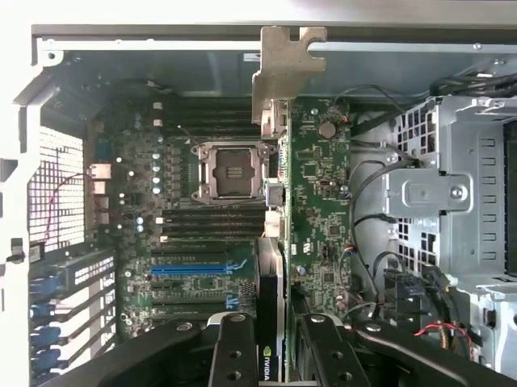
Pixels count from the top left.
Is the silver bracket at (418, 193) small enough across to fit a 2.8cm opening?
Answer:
no
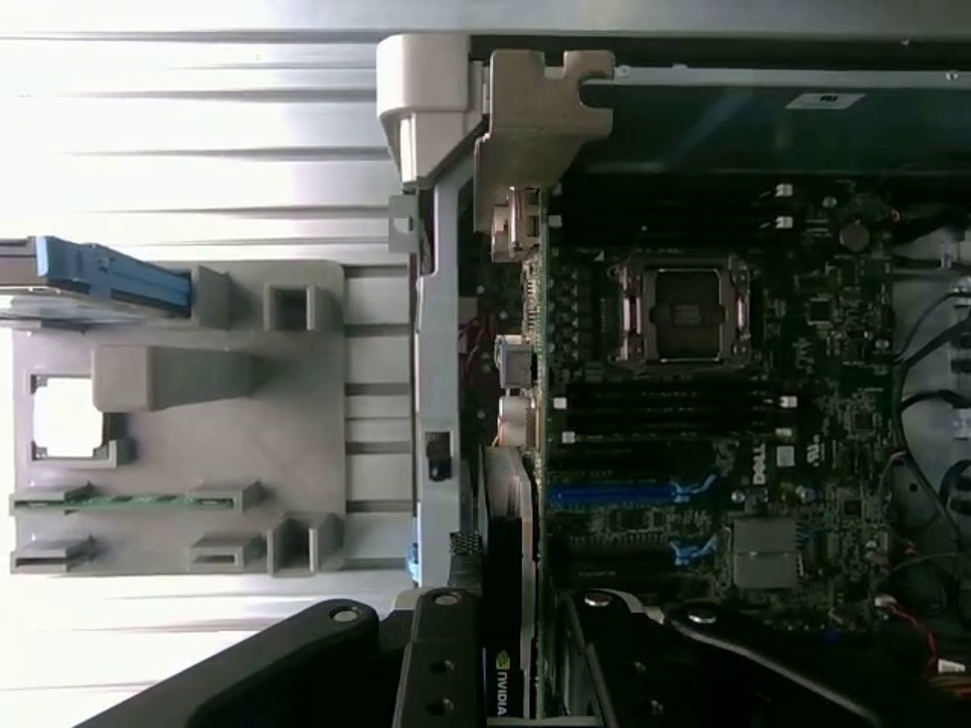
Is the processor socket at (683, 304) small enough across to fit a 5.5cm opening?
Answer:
no
